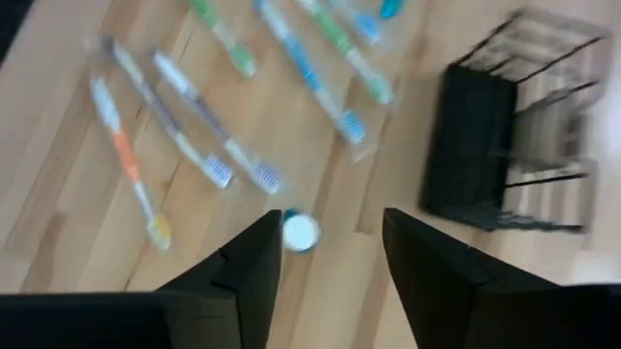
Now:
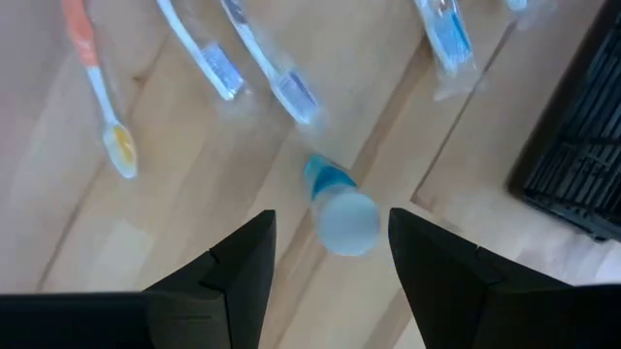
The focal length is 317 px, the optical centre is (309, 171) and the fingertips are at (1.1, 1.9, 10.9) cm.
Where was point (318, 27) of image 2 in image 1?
[273, 134]
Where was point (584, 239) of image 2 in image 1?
[484, 232]
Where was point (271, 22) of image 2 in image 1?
[244, 136]
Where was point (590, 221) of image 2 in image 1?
[480, 218]
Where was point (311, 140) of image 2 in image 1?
[281, 201]
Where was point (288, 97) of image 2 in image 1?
[261, 179]
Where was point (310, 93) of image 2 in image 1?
[274, 173]
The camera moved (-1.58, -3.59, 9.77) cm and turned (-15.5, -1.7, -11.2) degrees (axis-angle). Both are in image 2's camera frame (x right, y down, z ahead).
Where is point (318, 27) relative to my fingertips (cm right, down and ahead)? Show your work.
In image 1: (273, 134)
Lens distortion: small
With the camera's turn undone = (273, 134) rotated by (15.5, 1.7, 11.2) degrees = (297, 37)
Disparity in x = 297 - 318 = -21 px
Pixels from centre = 297 - 309 = -12 px
Depth = (focal length * move right - pixels from centre * move ahead) / disparity = (317 * (-1.58) - (-12) * 9.77) / (-21) = (-500.86 - (-117.24)) / (-21) = -383.62 / (-21) = 18.3 cm
Right of the camera = (x - centre x) * depth / focal length = (318 - 309) * 18.3 / 317 = 0.5 cm
Down from the camera = (y - centre y) * depth / focal length = (27 - 171) * 18.3 / 317 = -8.3 cm
Offset = (right, down, depth) - fingertips = (0.5, -8.3, 18.3) - (1.1, 1.9, 10.9) = (-0.6, -10.2, 7.4) cm
Would the fingertips close on that exact spot? no
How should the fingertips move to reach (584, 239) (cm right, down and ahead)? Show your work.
In image 1: (484, 232)
Lens distortion: small
With the camera's turn undone = (484, 232) rotated by (15.5, 1.7, 11.2) degrees = (484, 180)
Disparity in x = 484 - 584 = -100 px
Pixels from centre = 484 - 309 = 175 px
Depth = (focal length * move right - pixels from centre * move ahead) / disparity = (317 * (-1.58) - 175 * 9.77) / (-100) = (-500.86 - 1709.75) / (-100) = -2210.61 / (-100) = 22.1 cm
Right of the camera ~ 19.5 cm
Down from the camera ~ 4.9 cm
Offset = (right, down, depth) - fingertips = (19.5, 4.9, 22.1) - (1.1, 1.9, 10.9) = (18.4, 3.0, 11.2) cm
Would the fingertips close on that exact spot? no
